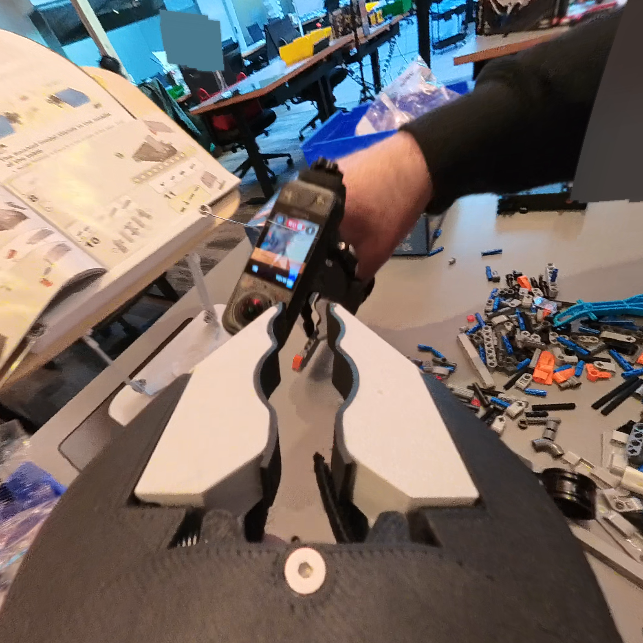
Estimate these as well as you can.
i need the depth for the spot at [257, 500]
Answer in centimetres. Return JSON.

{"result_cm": 7.0}

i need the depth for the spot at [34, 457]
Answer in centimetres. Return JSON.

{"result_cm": 39.9}

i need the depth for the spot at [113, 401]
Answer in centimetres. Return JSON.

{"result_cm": 43.3}

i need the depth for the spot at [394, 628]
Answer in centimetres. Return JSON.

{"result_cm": 4.1}

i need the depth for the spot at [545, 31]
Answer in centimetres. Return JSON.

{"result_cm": 140.8}

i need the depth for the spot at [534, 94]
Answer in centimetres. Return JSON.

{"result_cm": 24.1}

